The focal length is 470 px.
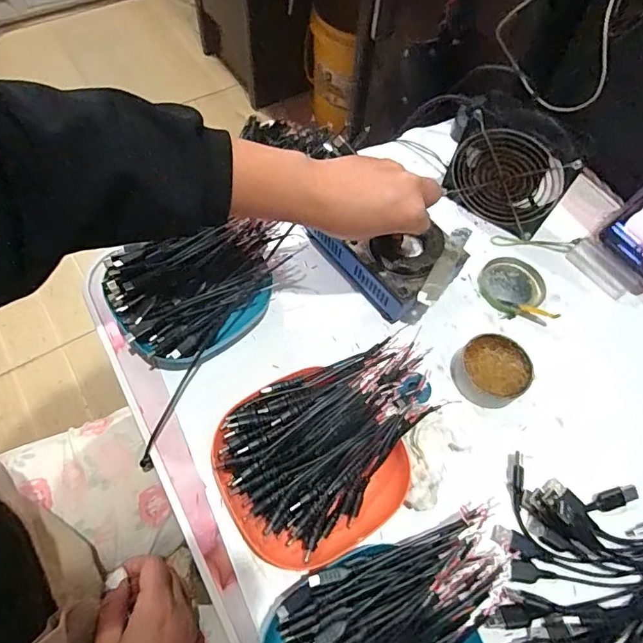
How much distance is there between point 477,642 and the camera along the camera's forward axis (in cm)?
33.3

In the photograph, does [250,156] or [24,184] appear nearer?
[24,184]

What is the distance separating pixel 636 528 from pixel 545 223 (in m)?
0.319

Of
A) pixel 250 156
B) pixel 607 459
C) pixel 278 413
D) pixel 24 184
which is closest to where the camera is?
pixel 24 184

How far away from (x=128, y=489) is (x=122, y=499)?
0.010 meters

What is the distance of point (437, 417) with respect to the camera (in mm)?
401

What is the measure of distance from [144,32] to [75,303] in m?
1.035

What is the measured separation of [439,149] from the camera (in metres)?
0.600

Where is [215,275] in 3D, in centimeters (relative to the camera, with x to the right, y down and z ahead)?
(-9.9, -4.3, 43.4)

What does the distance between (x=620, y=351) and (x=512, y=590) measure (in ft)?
0.845

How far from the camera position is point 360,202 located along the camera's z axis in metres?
0.351

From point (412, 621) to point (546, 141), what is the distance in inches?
16.49

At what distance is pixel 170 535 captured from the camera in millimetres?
441

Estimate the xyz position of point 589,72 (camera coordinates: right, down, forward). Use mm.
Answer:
(313, -292, 544)

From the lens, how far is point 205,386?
0.416 meters

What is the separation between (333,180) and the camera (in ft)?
1.140

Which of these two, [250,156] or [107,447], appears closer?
[250,156]

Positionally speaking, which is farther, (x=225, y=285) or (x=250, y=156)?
(x=225, y=285)

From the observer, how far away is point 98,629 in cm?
34.3

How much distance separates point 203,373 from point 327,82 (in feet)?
3.372

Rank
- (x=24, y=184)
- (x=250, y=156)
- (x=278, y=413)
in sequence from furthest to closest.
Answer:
(x=278, y=413)
(x=250, y=156)
(x=24, y=184)

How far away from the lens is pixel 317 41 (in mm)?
1135

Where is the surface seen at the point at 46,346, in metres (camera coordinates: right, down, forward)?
(-0.572, 0.051, 0.964)
